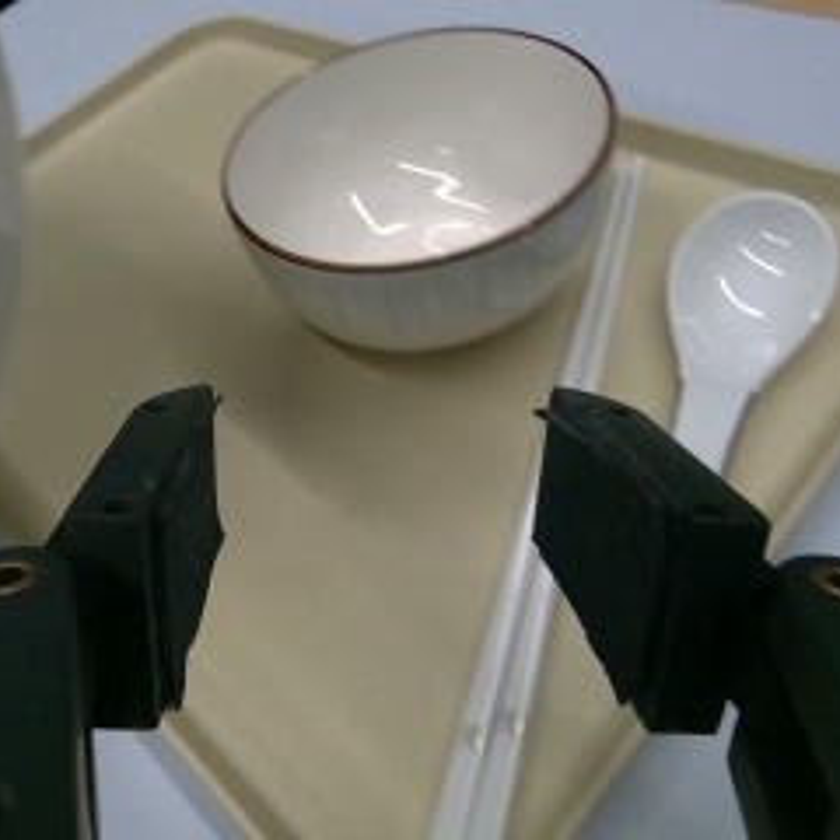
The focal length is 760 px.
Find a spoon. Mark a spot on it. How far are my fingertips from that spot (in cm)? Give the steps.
Where the fingertips would meet: at (374, 463), depth ~ 11.2 cm
Spoon: at (754, 264), depth ~ 26.5 cm
Ahead = object depth - fingertip depth = 26.5 - 11.2 = 15.3 cm
Right of the fingertips ~ 14.6 cm
Down from the fingertips ~ -6.1 cm
Total distance = sqrt(ahead**2 + right**2 + down**2) = sqrt(15.3**2 + 14.6**2 + (-6.1)**2) = 22.0 cm
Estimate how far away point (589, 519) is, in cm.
8.8
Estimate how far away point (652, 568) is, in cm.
7.5
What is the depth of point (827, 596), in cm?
6.6
